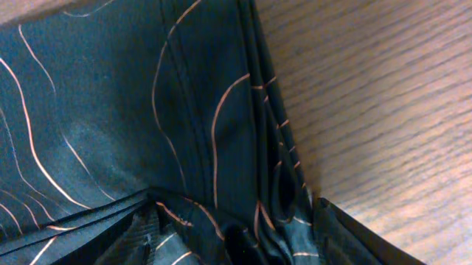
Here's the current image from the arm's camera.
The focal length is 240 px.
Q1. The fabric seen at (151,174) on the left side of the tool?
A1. yes

